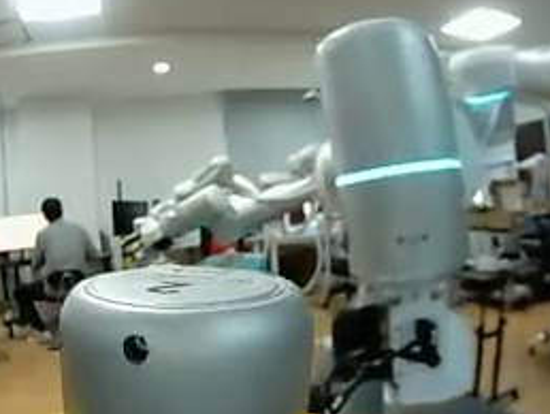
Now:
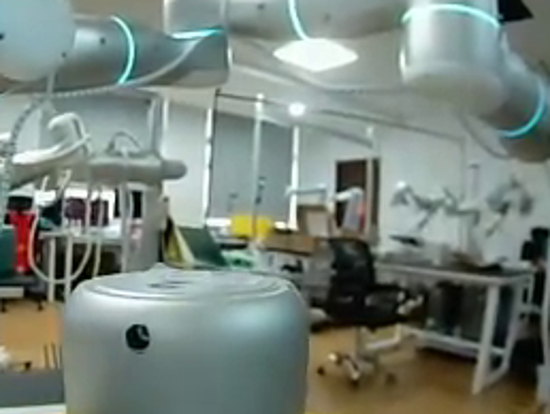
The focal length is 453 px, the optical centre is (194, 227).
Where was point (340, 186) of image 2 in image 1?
[521, 153]
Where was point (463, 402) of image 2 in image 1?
out of view
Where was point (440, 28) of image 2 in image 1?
out of view
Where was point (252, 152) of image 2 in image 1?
hidden
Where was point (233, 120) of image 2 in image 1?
hidden
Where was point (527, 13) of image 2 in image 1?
out of view
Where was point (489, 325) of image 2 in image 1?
out of view
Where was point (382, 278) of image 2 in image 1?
out of view
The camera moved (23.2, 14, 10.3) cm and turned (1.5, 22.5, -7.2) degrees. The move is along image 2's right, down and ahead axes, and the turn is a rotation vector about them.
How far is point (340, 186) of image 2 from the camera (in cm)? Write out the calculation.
In image 1: (521, 153)
Lens distortion: too large to triangulate
Depth by eye ≈ 496.8 cm
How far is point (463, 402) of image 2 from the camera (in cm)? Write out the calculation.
In image 1: out of view, so can't triangulate
Depth by eye ≈ 213.4 cm
